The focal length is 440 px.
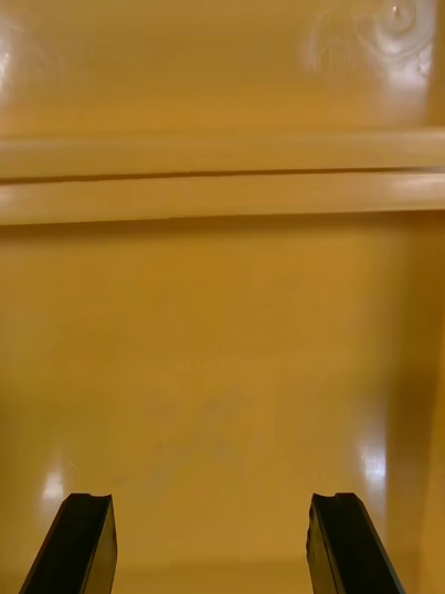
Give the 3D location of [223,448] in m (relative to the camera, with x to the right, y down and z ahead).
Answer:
(0.001, 0.093, 0.268)

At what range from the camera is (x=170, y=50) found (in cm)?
21.0

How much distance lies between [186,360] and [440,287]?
15.2 cm

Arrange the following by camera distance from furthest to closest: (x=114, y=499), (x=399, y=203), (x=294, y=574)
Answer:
(x=294, y=574), (x=114, y=499), (x=399, y=203)

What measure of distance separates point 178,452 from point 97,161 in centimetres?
18.0

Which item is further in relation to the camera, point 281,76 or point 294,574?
point 294,574

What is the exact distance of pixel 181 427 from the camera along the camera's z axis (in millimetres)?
262

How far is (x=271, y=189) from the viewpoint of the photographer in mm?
168

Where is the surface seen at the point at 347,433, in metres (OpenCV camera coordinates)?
(0.077, 0.084, 0.271)

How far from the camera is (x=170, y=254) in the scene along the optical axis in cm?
23.6

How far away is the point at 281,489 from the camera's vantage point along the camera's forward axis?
277 mm

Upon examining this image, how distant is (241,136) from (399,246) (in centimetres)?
12.6

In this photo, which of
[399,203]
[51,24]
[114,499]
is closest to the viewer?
[399,203]

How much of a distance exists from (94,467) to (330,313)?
0.170 metres

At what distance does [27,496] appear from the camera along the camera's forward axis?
267 mm

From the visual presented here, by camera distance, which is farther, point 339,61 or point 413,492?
point 413,492

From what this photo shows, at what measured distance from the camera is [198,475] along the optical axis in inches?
10.67

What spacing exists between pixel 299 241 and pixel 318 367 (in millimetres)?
76

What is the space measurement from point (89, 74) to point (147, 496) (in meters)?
0.243

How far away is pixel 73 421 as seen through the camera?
25.6cm

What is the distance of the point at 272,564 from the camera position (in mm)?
292

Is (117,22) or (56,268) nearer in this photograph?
(117,22)

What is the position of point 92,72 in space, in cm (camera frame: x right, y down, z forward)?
(-6.4, -11.0, 21.0)
